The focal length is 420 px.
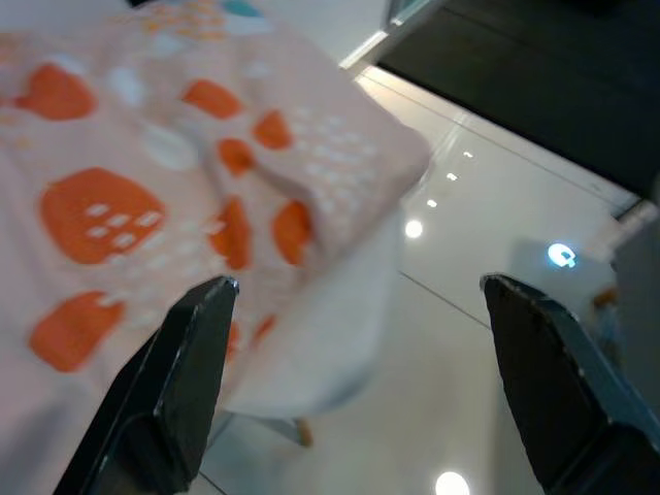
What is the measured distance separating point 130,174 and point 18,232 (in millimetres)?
95

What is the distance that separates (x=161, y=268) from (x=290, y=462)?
2.069ft

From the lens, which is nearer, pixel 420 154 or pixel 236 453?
pixel 420 154

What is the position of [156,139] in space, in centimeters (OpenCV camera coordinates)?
(-16.6, -10.0, 39.2)

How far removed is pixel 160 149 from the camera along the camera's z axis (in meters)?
0.388

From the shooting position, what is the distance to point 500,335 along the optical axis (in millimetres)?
103

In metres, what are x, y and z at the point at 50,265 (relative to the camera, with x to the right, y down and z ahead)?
(-0.200, 0.013, 0.295)

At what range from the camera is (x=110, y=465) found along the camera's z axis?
0.062 meters

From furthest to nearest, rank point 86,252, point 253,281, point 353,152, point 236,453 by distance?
point 236,453 > point 353,152 > point 253,281 > point 86,252

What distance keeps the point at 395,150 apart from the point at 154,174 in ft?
1.070

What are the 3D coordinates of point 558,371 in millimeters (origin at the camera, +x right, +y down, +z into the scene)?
(41, 23, 76)

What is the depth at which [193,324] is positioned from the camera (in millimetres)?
81

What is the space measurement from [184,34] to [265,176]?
0.663ft

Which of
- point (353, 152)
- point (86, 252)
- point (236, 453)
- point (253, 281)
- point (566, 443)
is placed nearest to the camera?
point (566, 443)

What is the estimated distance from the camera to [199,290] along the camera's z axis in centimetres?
9.6

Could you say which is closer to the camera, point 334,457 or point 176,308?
point 176,308

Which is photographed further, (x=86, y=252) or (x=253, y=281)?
(x=253, y=281)

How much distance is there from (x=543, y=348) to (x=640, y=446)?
0.022m

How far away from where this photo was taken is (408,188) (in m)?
0.613

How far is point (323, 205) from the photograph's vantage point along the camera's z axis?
1.616 feet

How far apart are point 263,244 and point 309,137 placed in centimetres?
14.9

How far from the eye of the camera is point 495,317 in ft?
0.352

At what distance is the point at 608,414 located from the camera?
0.064 meters
